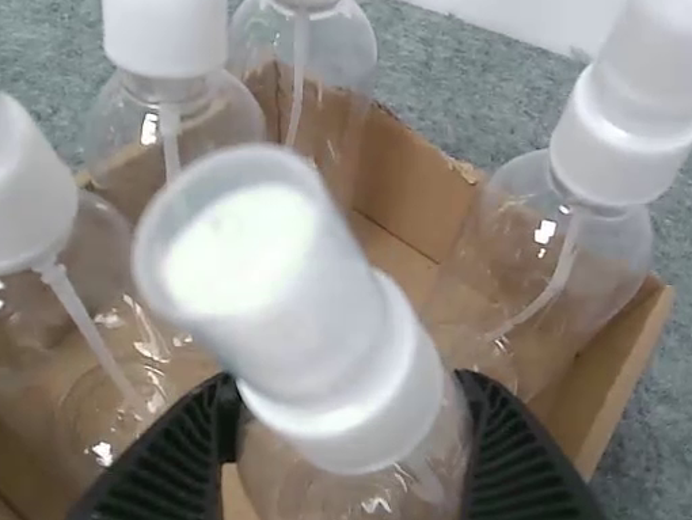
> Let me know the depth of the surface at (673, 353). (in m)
0.259 metres.
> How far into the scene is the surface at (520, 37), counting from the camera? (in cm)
36.4 centimetres.
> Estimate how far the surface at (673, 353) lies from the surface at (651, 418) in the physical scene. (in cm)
3.4 centimetres.
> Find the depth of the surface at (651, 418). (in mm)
241 millimetres.
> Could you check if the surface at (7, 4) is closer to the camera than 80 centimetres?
Yes.
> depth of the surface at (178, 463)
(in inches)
3.7 inches.
